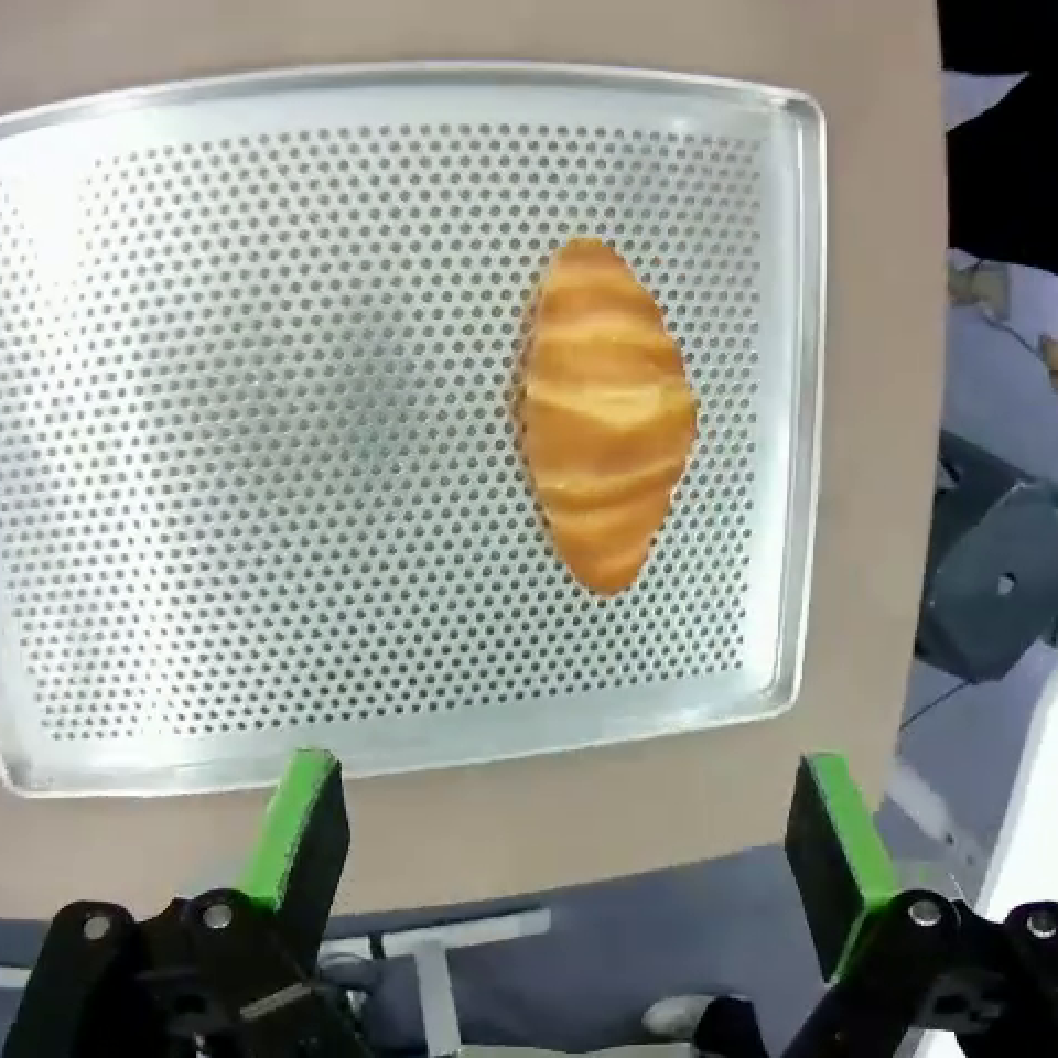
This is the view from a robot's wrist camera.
- width across the croissant: 2.8 in
